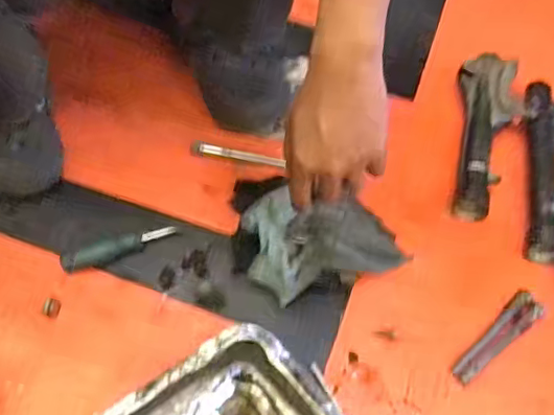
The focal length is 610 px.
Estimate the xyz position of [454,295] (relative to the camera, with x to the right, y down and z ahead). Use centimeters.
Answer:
(20.0, 9.9, 69.9)

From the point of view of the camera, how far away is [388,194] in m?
0.774

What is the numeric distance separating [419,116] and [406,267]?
10.24 inches

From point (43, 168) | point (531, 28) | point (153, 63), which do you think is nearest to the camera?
point (43, 168)

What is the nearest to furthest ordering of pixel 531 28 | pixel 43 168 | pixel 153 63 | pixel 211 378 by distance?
pixel 211 378 → pixel 43 168 → pixel 153 63 → pixel 531 28

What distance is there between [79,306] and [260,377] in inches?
8.44

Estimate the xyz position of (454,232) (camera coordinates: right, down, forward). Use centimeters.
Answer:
(21.6, 3.1, 75.3)

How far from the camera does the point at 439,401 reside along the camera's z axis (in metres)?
0.628

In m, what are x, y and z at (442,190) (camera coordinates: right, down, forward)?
(0.212, -0.021, 0.789)

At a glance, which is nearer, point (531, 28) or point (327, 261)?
point (327, 261)

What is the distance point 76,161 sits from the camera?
77.4cm

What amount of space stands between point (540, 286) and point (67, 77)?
667 millimetres

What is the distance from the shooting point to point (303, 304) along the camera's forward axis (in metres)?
0.675

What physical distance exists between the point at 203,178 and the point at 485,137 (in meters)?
0.374

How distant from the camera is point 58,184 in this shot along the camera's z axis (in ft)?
2.449

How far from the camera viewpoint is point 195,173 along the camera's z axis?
31.32 inches

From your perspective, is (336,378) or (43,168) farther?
(43,168)

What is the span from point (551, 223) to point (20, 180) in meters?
0.647

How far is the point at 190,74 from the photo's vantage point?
901 millimetres

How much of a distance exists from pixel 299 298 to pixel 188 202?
196 millimetres

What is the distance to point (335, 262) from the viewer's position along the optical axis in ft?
2.294

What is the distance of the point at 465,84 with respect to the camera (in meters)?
0.889

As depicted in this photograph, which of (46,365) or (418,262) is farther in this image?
(418,262)
